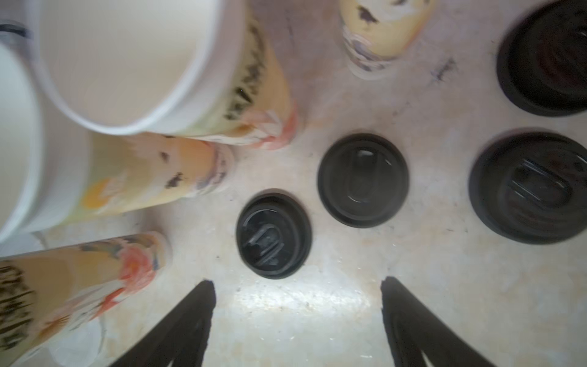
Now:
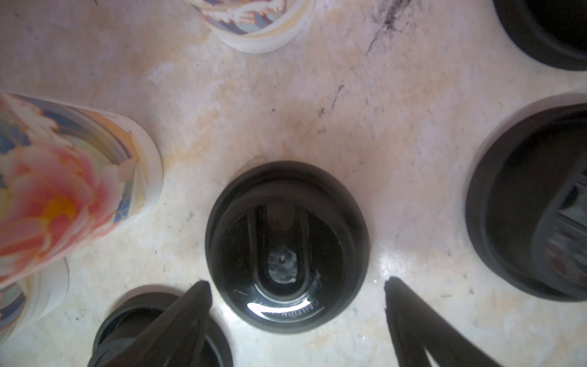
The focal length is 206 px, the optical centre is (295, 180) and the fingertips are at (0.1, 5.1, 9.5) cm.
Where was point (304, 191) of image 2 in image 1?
[382, 147]
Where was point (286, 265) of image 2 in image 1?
[362, 185]
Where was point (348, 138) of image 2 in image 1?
[407, 129]
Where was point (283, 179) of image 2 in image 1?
[371, 141]
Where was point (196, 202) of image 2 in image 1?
[316, 148]
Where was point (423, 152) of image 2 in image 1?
[448, 144]
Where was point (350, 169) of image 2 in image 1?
[405, 145]
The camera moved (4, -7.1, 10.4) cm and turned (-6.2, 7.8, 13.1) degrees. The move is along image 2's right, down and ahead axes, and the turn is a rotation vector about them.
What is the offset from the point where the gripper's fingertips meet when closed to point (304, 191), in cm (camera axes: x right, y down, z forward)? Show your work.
Same point in image 1: (382, 147)
Lens distortion: small, but non-square pixels can throw off triangulation
Depth by eye ≈ 9.9 cm
Right of the camera = (x - centre x) · depth / focal length = (304 - 295) · 9.9 / 206 = 0.4 cm
Down from the camera = (y - centre y) · depth / focal length = (191 - 180) · 9.9 / 206 = 0.5 cm
Offset = (right, down, depth) - fingertips = (0.4, 0.5, 9.9) - (0.1, 5.1, 9.5) = (0.3, -4.6, 0.4) cm
Between the fingers? no
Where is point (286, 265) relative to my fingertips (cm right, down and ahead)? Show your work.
Same point in image 1: (362, 185)
Lens distortion: small
With the camera's turn undone = (362, 185) rotated by (6.2, -7.8, -13.1) degrees = (330, 151)
Shift in y = 151 - 265 = -114 px
Pixels from centre = 151 - 180 = -29 px
Depth = (focal length · move down - pixels from centre · move ahead) / shift = (206 · (-7.1) - (-29) · 10.4) / (-114) = (-1462.6 - (-301.6)) / (-114) = -1161 / (-114) = 10.2 cm
Right of the camera ≈ -0.4 cm
Down from the camera ≈ 3.9 cm
Offset = (right, down, depth) - fingertips = (-0.4, 3.9, 10.2) - (0.1, 5.1, 9.5) = (-0.5, -1.2, 0.7) cm
Between the fingers? maybe
